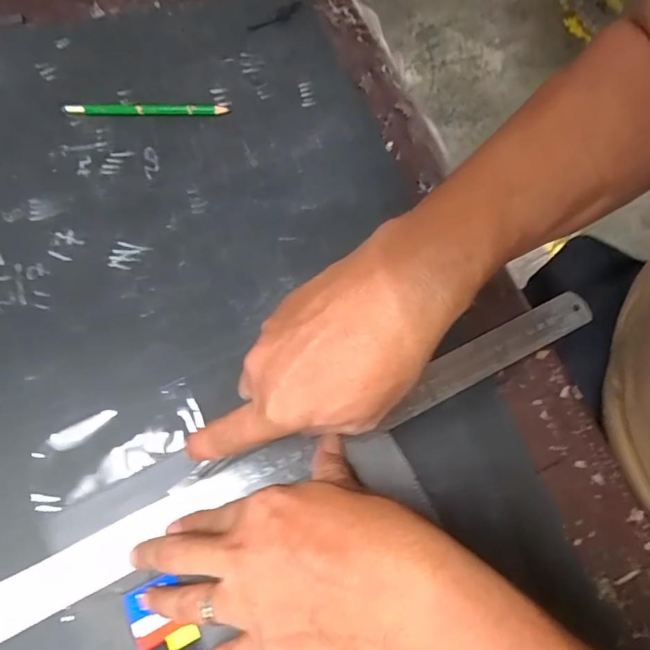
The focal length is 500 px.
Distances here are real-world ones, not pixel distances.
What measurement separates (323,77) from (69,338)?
31.8 centimetres

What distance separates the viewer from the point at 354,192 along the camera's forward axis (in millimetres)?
414

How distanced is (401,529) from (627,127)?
23.9 cm

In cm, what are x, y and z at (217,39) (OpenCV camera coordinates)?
(-10.3, -27.4, 47.7)

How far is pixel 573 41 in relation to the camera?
1706 millimetres

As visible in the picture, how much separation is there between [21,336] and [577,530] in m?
0.400

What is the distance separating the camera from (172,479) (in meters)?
0.318

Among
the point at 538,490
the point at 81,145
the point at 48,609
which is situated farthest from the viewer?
the point at 81,145

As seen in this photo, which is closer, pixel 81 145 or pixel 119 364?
pixel 119 364

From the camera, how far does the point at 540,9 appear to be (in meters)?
1.741

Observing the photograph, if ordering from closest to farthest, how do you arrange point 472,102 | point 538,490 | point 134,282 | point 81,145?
point 538,490 < point 134,282 < point 81,145 < point 472,102

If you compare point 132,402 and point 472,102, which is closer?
point 132,402

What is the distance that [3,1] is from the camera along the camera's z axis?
0.485m

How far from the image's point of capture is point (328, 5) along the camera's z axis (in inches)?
19.99

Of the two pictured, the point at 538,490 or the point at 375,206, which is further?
the point at 375,206

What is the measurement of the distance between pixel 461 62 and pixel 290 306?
1712mm

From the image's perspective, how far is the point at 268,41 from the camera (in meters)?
0.478

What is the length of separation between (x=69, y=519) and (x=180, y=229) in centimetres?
21.7

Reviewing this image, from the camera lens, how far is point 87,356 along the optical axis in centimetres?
34.9

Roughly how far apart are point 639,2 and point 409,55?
59.01 inches

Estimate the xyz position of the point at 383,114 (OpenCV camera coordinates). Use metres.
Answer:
(0.053, -0.191, 0.451)

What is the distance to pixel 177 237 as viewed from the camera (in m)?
0.389

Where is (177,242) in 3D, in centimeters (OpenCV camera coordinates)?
(-11.5, -6.4, 38.7)
